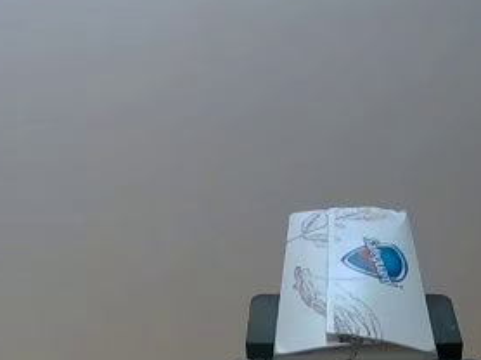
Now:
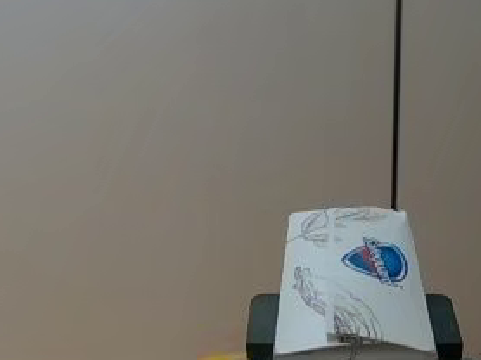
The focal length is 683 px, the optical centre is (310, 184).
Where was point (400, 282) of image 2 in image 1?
moved
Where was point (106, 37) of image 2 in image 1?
[370, 187]
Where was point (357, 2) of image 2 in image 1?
out of view
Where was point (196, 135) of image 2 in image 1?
[459, 292]
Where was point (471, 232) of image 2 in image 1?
out of view
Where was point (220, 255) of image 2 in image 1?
out of view
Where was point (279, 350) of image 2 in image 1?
moved
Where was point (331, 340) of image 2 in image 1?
moved
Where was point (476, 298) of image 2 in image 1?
out of view
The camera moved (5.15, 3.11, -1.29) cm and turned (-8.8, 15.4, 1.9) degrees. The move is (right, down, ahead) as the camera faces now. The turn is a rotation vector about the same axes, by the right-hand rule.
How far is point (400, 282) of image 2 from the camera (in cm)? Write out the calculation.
Match in image 1: it moved, so can't triangulate
Estimated depth ≈ 16.3 cm
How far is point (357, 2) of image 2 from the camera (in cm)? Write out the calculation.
Match in image 1: out of view, so can't triangulate
Estimated depth ≈ 43.6 cm
